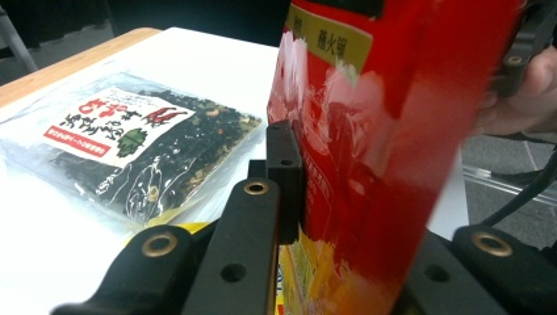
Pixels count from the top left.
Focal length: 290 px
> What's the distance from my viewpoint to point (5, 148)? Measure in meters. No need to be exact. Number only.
0.26
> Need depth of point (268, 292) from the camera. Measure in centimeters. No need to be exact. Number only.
5
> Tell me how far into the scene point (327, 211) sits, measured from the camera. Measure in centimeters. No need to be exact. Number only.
7
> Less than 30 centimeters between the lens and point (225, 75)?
no
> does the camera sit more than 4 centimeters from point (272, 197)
yes
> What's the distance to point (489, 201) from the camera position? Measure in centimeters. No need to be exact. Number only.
113
